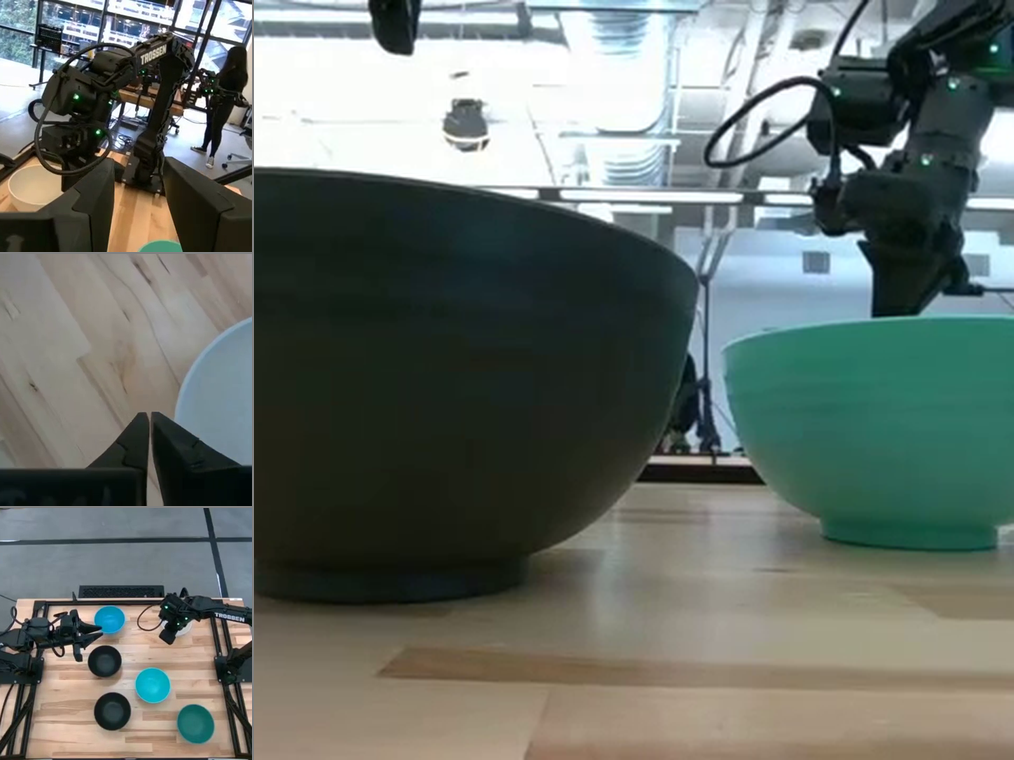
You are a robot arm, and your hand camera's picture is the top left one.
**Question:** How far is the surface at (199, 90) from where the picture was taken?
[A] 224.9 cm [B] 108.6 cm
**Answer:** A

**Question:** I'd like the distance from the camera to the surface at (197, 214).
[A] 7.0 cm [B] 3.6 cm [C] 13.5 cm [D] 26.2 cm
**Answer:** A

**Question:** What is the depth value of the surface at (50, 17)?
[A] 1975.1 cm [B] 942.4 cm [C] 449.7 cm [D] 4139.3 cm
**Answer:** C

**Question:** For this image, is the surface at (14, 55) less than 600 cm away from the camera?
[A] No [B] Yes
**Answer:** B

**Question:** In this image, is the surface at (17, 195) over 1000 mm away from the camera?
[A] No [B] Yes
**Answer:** A

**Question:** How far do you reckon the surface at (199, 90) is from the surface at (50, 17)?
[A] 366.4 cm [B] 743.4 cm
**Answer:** A

